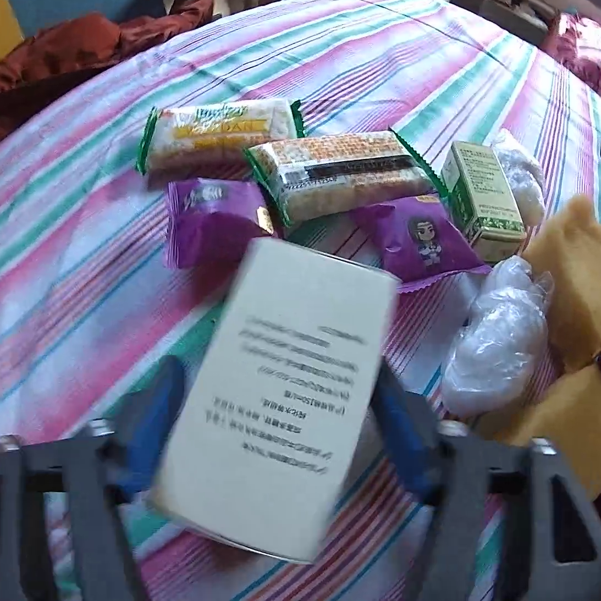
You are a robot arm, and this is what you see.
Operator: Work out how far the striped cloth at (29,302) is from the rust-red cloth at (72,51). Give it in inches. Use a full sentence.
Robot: As the crow flies, the striped cloth at (29,302) to the rust-red cloth at (72,51) is 14.3 inches.
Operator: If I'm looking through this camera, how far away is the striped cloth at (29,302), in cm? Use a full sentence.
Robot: The camera is separated from the striped cloth at (29,302) by 15.9 centimetres.
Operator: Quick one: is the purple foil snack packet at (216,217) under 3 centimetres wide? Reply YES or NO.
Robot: NO
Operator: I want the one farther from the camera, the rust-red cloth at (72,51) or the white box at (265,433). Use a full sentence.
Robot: Between the rust-red cloth at (72,51) and the white box at (265,433), the greater distance from the camera belongs to the rust-red cloth.
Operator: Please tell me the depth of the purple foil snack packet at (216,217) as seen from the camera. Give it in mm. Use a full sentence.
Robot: From the lens, the purple foil snack packet at (216,217) is about 148 millimetres away.
